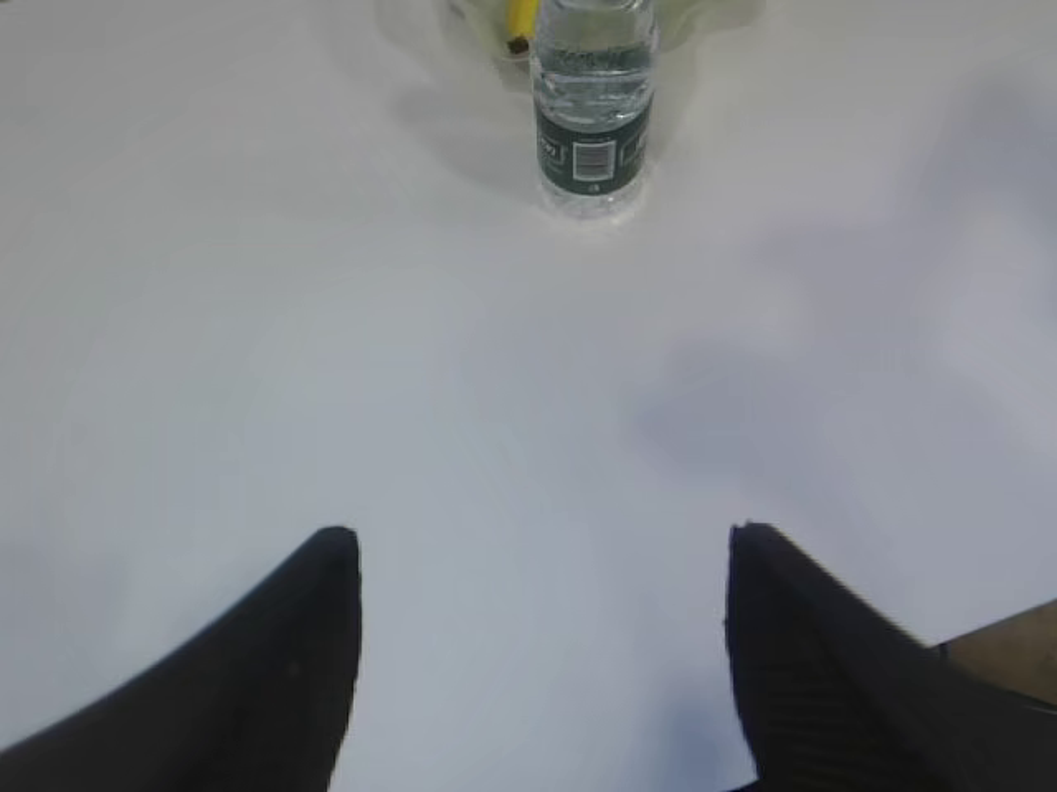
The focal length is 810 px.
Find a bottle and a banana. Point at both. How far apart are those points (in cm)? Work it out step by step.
Bottle: at (597, 45), depth ≈ 34.9 cm
Banana: at (516, 48), depth ≈ 46.0 cm
Offset in the image plane ≈ 5.6 cm
Depth offset = 46.0 − 34.9 = 11.1 cm
Straight-line distance = √(offset in the image plane² + depth offset²) = √(5.6² + 11.1²) = 12.4 cm
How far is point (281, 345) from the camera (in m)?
0.446
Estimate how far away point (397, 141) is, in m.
0.490
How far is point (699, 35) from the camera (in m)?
0.504
